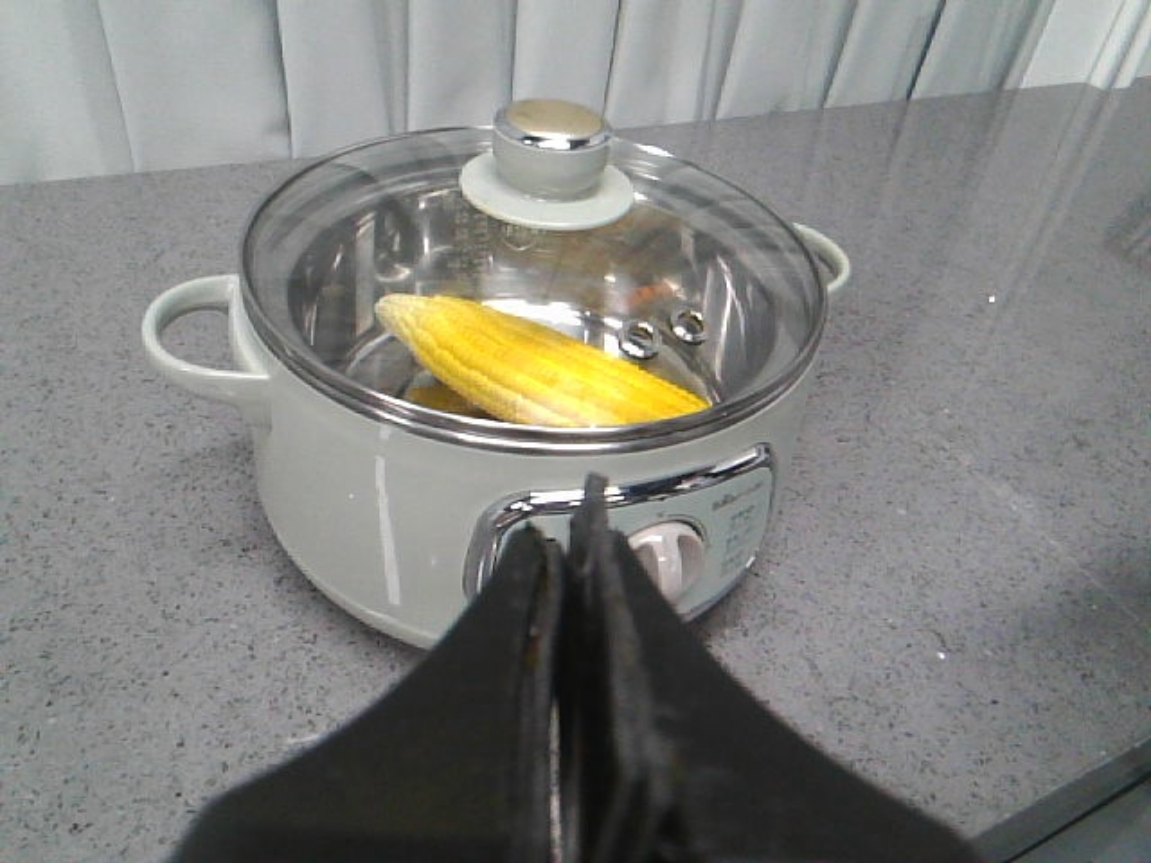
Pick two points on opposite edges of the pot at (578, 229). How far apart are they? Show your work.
Real span ≈ 22.6 cm
Opposite edges: (243, 247), (768, 516)
Span in pixels = √((768 - 243)² + (516 - 247)²) = 590 px
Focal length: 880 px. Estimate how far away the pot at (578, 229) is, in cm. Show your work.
Depth = focal length × real span / span in pixels = 880 × 22.6 / 590 = 33.7 cm
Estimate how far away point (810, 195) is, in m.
0.760
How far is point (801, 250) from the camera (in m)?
0.380
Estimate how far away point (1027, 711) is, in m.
0.374
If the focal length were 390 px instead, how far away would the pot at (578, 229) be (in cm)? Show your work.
Depth = focal length × real span / span in pixels = 390 × 22.6 / 590 = 14.9 cm
